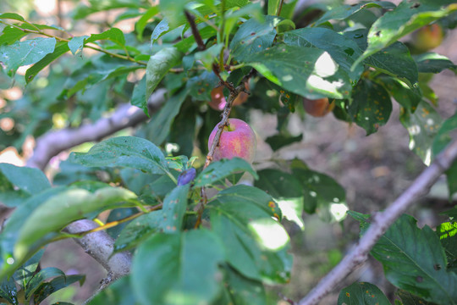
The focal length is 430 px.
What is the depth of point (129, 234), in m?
0.337
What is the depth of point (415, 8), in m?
0.363
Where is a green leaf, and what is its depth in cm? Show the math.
Location: (65, 214)
Edges: (14, 246), (127, 190)
Size in the image = √((127 - 14)² + (246 - 190)²) = 126 px
Physical size ≈ 8.5 cm
Depth = focal length × physical size / size in the image = 430 × 8.5 / 126 = 29.0 cm
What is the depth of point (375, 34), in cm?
35.5
